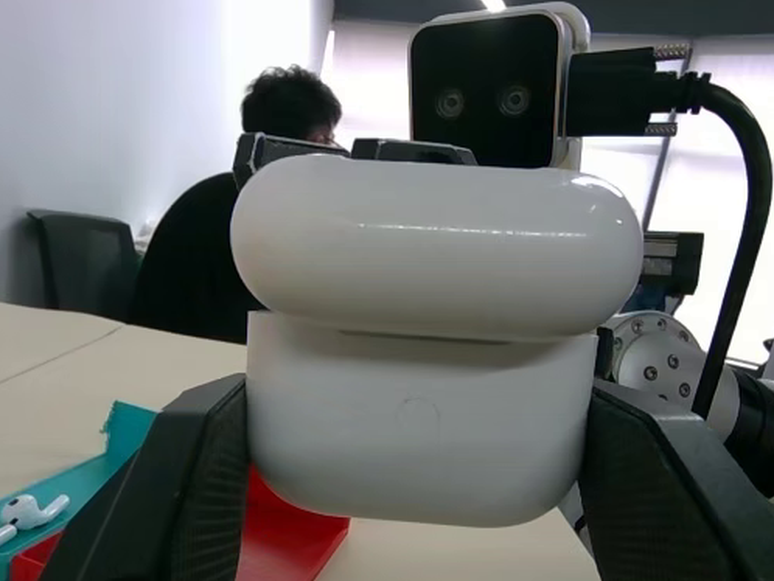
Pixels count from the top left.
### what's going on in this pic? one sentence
A gripper with dark fingers holds a glossy white earbud case over a pale table, with a robot arm and camera in front of it and a person sitting in the background.

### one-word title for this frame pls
Earbuds

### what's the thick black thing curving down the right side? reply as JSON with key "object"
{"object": "cable"}

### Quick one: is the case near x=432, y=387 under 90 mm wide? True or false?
True.

